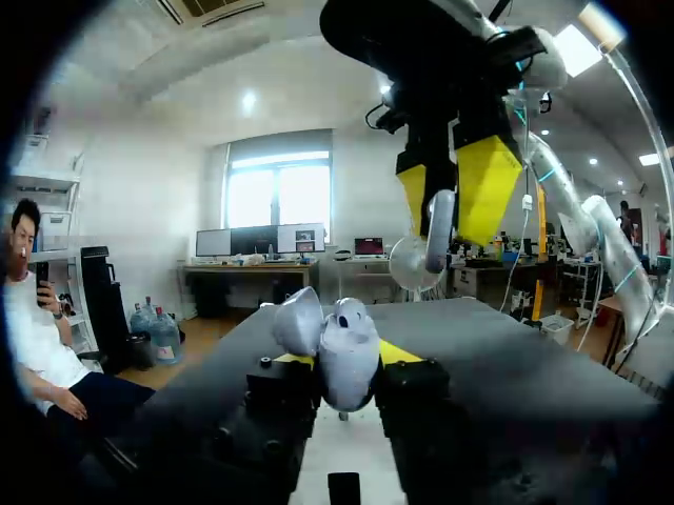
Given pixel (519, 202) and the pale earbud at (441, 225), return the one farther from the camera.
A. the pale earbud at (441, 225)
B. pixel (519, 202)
B.
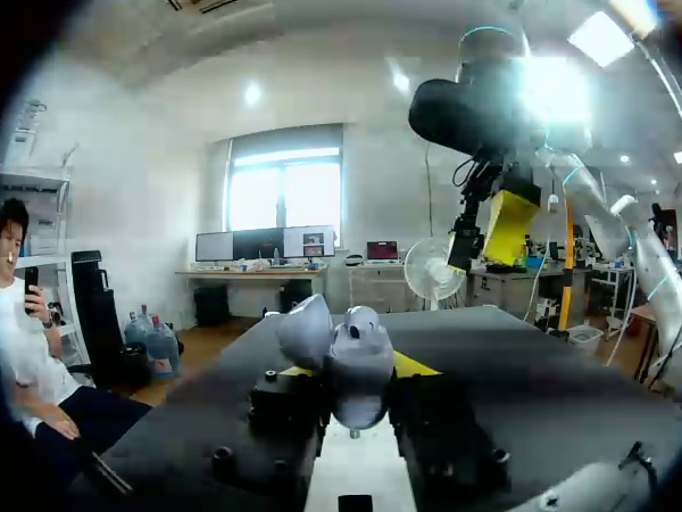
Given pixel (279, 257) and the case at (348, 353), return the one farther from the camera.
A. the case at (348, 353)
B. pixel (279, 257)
B.
